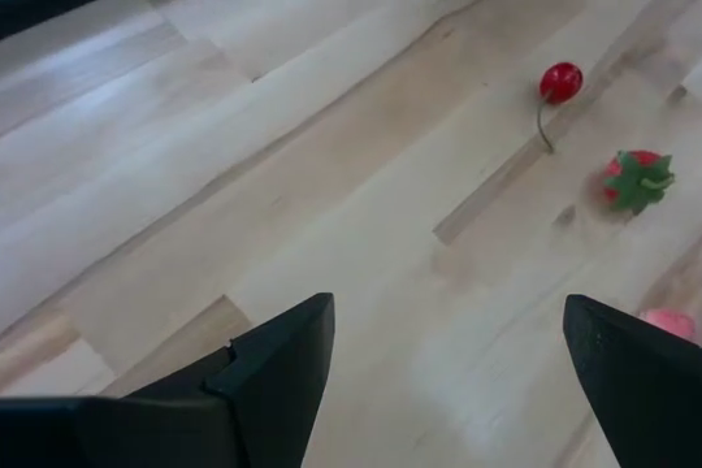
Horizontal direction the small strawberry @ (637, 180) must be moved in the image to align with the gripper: left.
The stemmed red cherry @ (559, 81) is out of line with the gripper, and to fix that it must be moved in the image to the left.
